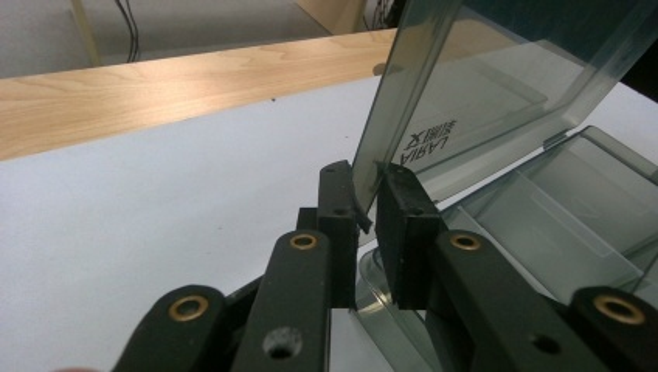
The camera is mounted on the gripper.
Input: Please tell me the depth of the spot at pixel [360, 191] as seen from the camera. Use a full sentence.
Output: The distance between the lens and the spot at pixel [360, 191] is 10 centimetres.
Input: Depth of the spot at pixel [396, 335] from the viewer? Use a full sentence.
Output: The distance between the lens and the spot at pixel [396, 335] is 12 centimetres.
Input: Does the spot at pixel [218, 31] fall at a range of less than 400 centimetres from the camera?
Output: Yes.
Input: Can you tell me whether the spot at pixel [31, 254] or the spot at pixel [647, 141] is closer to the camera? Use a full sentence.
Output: From the camera's viewpoint, the closer of the spot at pixel [31, 254] and the spot at pixel [647, 141] is the spot at pixel [31, 254].
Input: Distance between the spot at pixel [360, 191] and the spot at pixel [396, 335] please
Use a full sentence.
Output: The actual distance between the spot at pixel [360, 191] and the spot at pixel [396, 335] is close to 6 centimetres.
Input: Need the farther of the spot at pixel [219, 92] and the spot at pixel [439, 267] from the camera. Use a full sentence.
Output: Measured from the camera, the farther of the spot at pixel [219, 92] and the spot at pixel [439, 267] is the spot at pixel [219, 92].
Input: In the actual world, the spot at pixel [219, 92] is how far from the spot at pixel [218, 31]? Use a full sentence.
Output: The Euclidean distance from the spot at pixel [219, 92] to the spot at pixel [218, 31] measures 159 centimetres.
